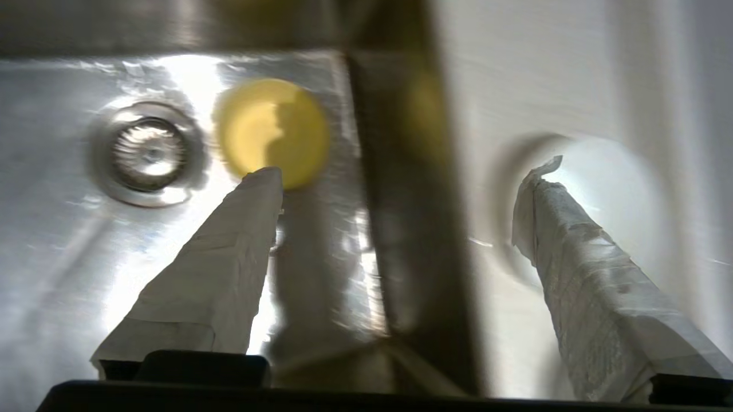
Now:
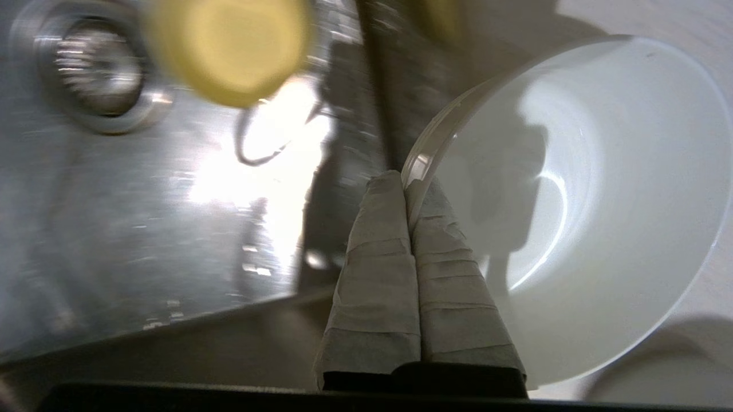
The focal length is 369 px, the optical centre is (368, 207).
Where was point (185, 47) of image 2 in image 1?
[222, 146]
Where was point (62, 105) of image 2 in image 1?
[105, 179]
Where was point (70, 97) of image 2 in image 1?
[114, 173]
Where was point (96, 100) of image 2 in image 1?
[134, 178]
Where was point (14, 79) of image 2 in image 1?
[71, 156]
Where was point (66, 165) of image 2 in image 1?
[90, 228]
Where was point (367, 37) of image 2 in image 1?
[356, 154]
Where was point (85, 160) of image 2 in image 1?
[110, 226]
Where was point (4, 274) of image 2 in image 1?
out of view
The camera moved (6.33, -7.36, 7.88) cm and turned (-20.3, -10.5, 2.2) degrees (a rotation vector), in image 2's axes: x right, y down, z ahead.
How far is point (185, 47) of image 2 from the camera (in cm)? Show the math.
In image 1: (222, 146)
Lens distortion: small
With the camera's turn undone = (222, 146) rotated by (20.3, 10.5, -2.2) degrees = (278, 10)
Parallax in x = 278 − 185 = 93 px
Pixels from centre = 278 − 368 = -90 px
Depth = (focal length × move right − pixels from centre × move ahead) / parallax = (369 × 6.33 − (-90) × 7.88) / 93 = (2335.77 − (-709.2)) / 93 = 3044.97 / 93 = 32.7 cm
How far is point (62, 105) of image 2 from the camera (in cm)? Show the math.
In image 1: (105, 179)
Lens distortion: small
With the camera's turn undone = (105, 179) rotated by (20.3, 10.5, -2.2) degrees = (176, 58)
Parallax in x = 176 − 62 = 114 px
Pixels from centre = 176 − 368 = -192 px
Depth = (focal length × move right − pixels from centre × move ahead) / parallax = (369 × 6.33 − (-192) × 7.88) / 114 = (2335.77 − (-1512.96)) / 114 = 3848.73 / 114 = 33.8 cm
